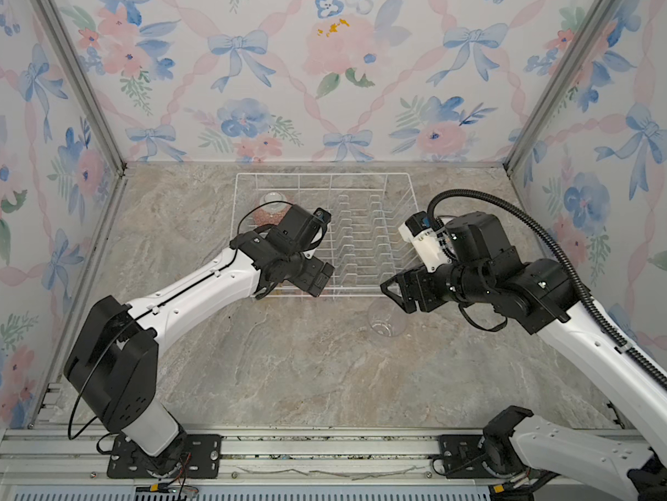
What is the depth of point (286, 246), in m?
0.645
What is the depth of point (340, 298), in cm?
96.0
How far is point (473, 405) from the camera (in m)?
0.816
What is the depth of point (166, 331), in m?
0.463
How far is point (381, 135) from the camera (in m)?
1.190
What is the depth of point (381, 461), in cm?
76.1
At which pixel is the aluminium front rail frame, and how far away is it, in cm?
(258, 476), 74.1 cm
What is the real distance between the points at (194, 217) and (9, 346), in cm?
49.0
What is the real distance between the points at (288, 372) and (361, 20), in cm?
79.3
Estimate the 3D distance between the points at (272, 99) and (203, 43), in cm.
22.4
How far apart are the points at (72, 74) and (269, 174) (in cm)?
55.8
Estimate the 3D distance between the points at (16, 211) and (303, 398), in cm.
67.4
